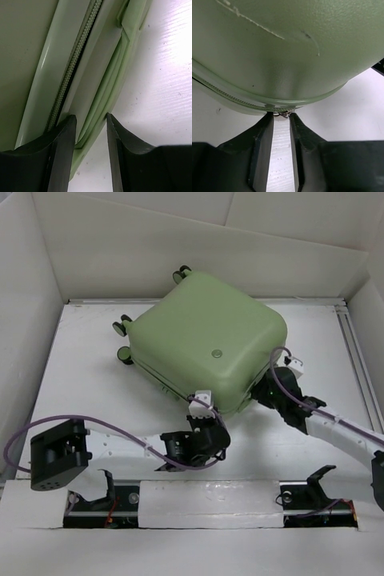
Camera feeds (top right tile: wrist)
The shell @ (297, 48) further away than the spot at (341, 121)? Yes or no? No
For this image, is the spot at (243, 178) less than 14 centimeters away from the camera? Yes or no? Yes
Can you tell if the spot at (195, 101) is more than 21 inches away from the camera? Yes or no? No
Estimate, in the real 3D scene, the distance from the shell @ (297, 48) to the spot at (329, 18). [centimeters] 1.8 centimeters
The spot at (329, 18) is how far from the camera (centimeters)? 6.4 centimeters
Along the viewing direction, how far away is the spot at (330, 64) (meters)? 0.083 meters
